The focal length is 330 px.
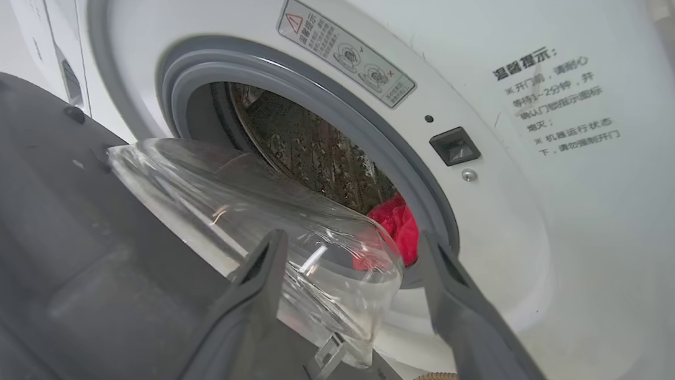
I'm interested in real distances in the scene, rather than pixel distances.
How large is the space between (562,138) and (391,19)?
85 millimetres

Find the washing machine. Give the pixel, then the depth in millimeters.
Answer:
(519,44), 119 millimeters

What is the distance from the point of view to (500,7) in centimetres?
11.4

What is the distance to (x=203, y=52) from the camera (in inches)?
9.89

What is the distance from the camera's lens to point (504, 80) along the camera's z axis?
0.131m

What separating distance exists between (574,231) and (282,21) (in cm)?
19.4

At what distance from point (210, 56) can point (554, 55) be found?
0.721ft

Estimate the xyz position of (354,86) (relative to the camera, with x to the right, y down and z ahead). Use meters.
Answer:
(0.010, -0.061, 0.200)

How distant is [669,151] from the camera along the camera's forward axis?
116mm

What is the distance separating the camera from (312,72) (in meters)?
0.213

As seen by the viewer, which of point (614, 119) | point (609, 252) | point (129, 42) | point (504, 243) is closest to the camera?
point (614, 119)

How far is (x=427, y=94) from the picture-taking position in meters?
0.178

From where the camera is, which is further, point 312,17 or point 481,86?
point 312,17

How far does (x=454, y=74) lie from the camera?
140 mm

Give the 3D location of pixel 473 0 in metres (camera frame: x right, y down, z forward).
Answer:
(0.047, -0.066, 0.117)

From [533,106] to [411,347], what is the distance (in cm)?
43.4

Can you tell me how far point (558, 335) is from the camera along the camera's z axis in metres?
0.241

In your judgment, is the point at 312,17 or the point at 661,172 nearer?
the point at 661,172
